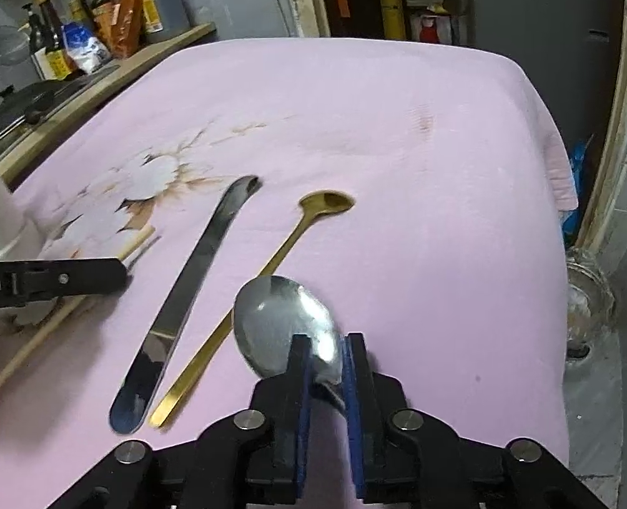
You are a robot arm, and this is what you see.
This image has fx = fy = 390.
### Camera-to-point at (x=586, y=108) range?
around 90.5 centimetres

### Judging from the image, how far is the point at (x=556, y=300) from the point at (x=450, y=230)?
around 5.7 centimetres

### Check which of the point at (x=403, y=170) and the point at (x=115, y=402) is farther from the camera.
the point at (x=403, y=170)

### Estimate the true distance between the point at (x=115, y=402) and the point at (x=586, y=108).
around 130.8 centimetres

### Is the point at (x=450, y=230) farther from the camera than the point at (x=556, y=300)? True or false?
true

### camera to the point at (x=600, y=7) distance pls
around 67.4 centimetres

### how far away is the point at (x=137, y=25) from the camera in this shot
around 69.2 centimetres

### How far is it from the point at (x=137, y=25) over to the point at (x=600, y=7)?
around 121.8 centimetres

